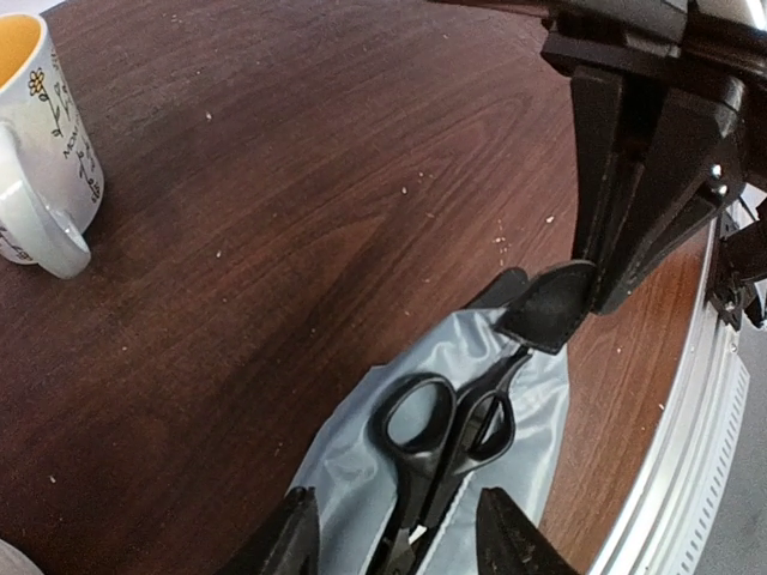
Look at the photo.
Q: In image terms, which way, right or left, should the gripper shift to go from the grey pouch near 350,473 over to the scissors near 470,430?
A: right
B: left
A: A: right
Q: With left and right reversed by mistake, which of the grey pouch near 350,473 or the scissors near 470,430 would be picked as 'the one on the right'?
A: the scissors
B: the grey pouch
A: B: the grey pouch
